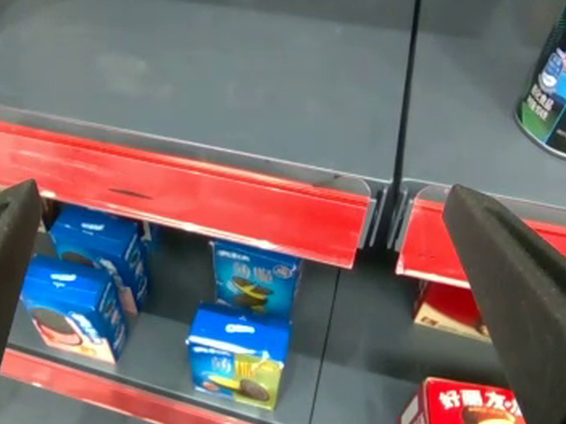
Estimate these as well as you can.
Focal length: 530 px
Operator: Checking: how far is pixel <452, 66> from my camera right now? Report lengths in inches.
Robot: 13.2 in
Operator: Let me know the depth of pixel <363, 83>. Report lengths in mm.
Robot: 325 mm
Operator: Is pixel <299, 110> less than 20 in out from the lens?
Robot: Yes
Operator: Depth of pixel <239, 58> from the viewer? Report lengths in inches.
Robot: 13.3 in
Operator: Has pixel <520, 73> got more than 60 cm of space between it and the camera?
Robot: No
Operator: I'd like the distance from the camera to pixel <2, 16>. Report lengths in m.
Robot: 0.360 m
